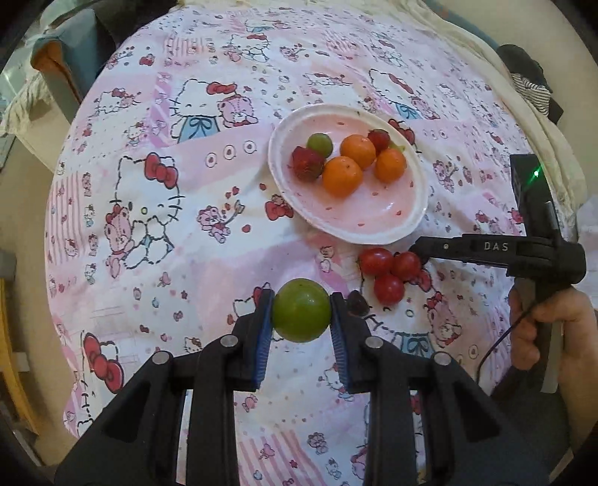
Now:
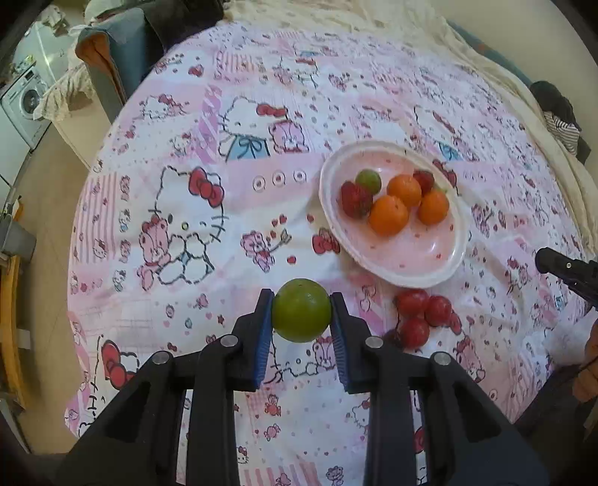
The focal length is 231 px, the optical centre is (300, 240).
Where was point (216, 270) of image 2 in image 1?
[176, 247]
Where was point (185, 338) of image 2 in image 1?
[154, 318]
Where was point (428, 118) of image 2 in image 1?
[384, 80]
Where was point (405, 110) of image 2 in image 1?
[359, 74]
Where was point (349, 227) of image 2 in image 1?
[302, 191]
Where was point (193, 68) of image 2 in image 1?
[144, 58]
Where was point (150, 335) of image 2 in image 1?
[123, 320]
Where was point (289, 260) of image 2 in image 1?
[243, 229]
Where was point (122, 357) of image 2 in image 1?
[102, 347]
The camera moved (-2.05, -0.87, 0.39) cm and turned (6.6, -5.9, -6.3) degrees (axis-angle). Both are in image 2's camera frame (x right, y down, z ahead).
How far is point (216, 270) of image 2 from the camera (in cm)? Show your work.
In image 1: (176, 247)
Lens distortion: too large to triangulate
Estimated depth ~ 19.3 cm
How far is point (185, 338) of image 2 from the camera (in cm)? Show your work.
In image 1: (154, 318)
Lens distortion: too large to triangulate
Estimated depth ~ 16.0 cm
